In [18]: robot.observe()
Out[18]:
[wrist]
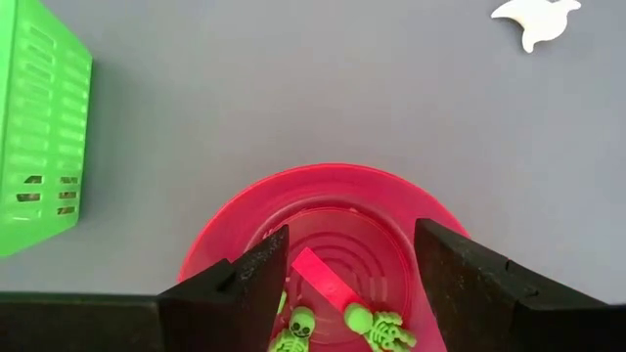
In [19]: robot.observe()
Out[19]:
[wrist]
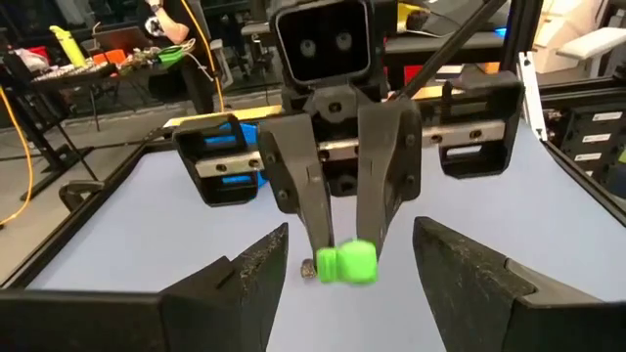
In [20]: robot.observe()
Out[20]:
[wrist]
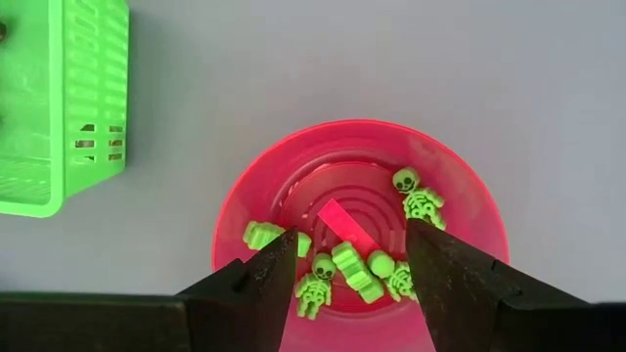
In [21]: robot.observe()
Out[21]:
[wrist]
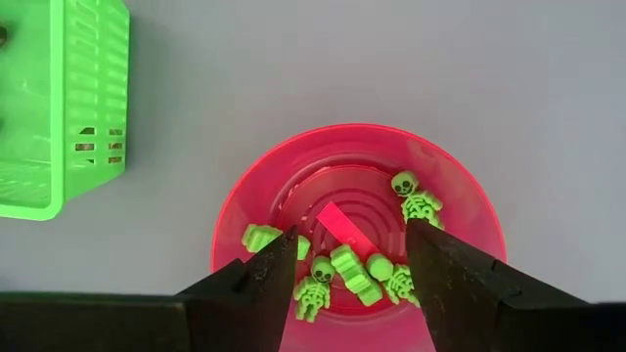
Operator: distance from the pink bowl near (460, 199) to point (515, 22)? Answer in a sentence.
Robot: The direct distance between the pink bowl near (460, 199) and point (515, 22) works out to 9.8 cm.
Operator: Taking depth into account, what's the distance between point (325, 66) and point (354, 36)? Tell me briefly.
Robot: distance from point (325, 66) to point (354, 36) is roughly 2.1 cm
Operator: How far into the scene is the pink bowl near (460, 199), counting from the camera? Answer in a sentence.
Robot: Seen from the camera, the pink bowl near (460, 199) lies at a depth of 13.5 cm.
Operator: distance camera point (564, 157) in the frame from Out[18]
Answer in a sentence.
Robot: In camera coordinates, point (564, 157) in the frame from Out[18] has a depth of 16.5 cm.
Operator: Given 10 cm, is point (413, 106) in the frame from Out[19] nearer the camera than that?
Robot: nope
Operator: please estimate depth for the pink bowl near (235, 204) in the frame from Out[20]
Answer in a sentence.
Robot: The camera sees the pink bowl near (235, 204) in the frame from Out[20] at a depth of 13.1 cm.
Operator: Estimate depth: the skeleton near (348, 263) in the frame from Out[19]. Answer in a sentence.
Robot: From the lens, the skeleton near (348, 263) in the frame from Out[19] is about 9.6 cm away.
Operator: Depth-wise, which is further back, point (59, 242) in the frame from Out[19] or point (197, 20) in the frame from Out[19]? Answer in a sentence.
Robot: Out of point (59, 242) in the frame from Out[19] and point (197, 20) in the frame from Out[19], the one further from the camera is point (197, 20) in the frame from Out[19].
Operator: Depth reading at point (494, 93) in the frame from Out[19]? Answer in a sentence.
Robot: From the lens, point (494, 93) in the frame from Out[19] is about 16.4 cm away.
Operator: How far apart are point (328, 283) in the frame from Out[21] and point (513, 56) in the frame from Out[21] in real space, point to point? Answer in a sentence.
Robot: distance from point (328, 283) in the frame from Out[21] to point (513, 56) in the frame from Out[21] is roughly 14.9 cm
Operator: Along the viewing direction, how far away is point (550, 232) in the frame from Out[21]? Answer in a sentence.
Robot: Point (550, 232) in the frame from Out[21] appears at a camera distance of 16.7 cm.
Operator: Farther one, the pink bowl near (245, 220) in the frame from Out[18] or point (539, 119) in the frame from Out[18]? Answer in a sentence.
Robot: Given the pink bowl near (245, 220) in the frame from Out[18] and point (539, 119) in the frame from Out[18], the farther one from the lens is point (539, 119) in the frame from Out[18].
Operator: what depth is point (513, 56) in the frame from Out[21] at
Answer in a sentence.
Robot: Point (513, 56) in the frame from Out[21] has a depth from the camera of 15.9 cm.
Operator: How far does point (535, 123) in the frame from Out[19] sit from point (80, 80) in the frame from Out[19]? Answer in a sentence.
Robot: The distance of point (80, 80) in the frame from Out[19] from point (535, 123) in the frame from Out[19] is about 212.0 cm.
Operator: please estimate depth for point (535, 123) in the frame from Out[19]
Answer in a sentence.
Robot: The camera is separated from point (535, 123) in the frame from Out[19] by 52.1 cm.
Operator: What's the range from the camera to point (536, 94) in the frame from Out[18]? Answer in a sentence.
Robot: Point (536, 94) in the frame from Out[18] sits 16.6 cm from the camera.
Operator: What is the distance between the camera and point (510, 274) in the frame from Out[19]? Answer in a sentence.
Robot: The distance between the lens and point (510, 274) in the frame from Out[19] is 6.6 cm.
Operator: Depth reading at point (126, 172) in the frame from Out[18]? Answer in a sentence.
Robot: The distance from the camera to point (126, 172) in the frame from Out[18] is 16.1 cm.
